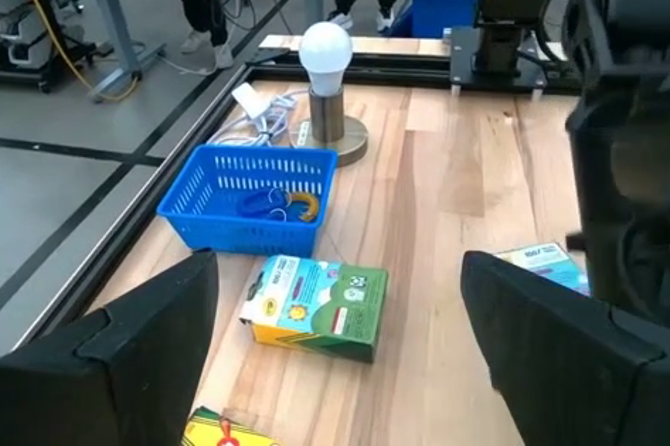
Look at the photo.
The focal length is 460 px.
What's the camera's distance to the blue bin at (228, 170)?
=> 50.3 centimetres.
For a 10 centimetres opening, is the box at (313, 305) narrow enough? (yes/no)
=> Yes.
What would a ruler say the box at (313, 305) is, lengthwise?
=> 10.5 centimetres.
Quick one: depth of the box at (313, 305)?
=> 36.1 centimetres.
